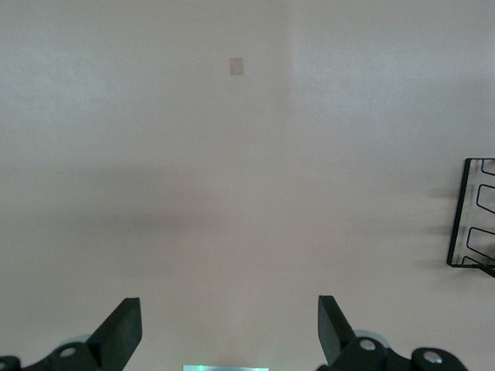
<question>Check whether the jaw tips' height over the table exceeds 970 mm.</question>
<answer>no</answer>
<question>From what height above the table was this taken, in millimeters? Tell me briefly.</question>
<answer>It's 569 mm up.</answer>
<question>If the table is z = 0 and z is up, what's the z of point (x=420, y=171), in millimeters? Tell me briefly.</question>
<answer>Its height is 0 mm.</answer>
